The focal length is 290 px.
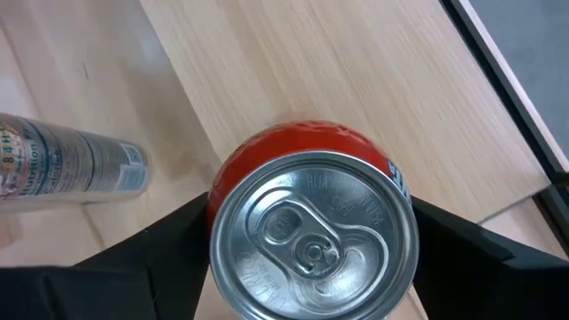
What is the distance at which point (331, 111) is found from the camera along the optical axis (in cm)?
20.7

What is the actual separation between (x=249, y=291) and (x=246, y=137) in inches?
5.62

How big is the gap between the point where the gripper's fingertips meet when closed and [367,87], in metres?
0.130

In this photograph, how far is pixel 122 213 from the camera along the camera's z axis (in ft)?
0.831

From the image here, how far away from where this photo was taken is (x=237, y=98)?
211mm

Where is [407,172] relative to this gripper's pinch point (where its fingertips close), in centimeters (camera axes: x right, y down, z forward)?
(7.6, -0.8, 9.1)

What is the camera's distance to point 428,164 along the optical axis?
200 millimetres

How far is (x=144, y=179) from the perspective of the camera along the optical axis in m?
0.244

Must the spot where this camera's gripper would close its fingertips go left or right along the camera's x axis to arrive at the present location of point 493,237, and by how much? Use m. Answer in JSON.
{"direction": "right", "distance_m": 0.041}

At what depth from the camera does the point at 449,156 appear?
0.200m

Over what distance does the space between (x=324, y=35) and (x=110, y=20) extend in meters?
0.203

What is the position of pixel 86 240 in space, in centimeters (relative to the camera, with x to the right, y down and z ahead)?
(-17.4, 7.4, 25.3)

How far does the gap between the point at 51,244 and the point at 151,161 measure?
116 mm

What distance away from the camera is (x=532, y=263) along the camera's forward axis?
5.7 centimetres

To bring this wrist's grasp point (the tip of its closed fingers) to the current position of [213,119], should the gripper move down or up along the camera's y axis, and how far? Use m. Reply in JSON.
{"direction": "up", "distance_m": 0.046}

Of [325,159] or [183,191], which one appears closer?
[325,159]

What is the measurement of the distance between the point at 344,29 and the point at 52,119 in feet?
0.882

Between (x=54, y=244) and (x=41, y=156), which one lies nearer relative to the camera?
(x=41, y=156)

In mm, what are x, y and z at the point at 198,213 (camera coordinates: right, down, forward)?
(-25, 17, 86)

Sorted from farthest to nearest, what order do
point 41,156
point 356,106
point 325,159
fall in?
point 356,106, point 41,156, point 325,159

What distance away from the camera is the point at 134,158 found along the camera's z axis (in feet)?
0.758

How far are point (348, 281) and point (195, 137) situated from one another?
20.9 cm

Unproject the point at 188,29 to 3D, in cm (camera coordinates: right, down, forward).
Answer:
(-7.1, -9.7, 21.7)

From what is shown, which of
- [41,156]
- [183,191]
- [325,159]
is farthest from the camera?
[183,191]

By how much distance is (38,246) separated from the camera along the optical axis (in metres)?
0.254

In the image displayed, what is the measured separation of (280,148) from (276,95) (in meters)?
0.140
